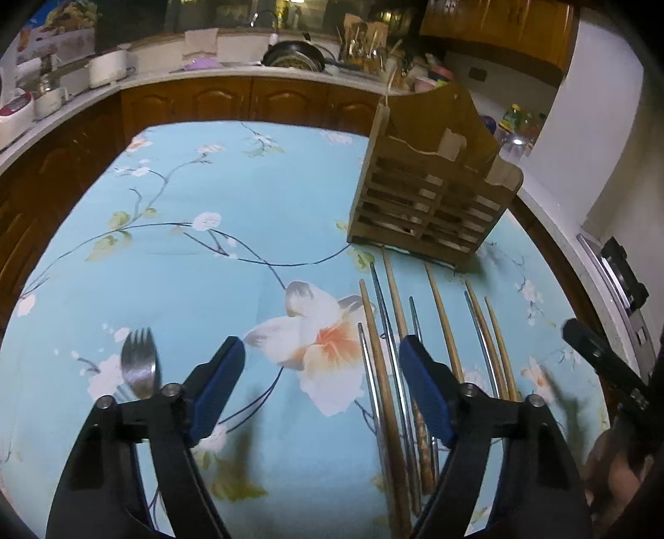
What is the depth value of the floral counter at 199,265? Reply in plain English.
20.4 cm from the camera.
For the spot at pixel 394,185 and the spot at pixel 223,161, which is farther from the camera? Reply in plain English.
The more distant is the spot at pixel 223,161.
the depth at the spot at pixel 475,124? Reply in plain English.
It's roughly 19.5 cm from the lens.
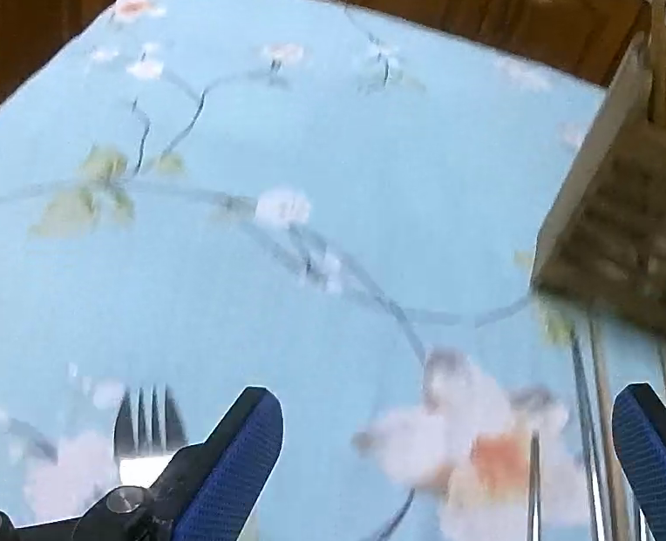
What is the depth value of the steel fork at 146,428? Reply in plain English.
19.6 cm from the camera.
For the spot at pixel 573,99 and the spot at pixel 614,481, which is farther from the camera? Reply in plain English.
The more distant is the spot at pixel 573,99.
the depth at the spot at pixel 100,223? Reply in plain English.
It's roughly 26.1 cm from the lens.
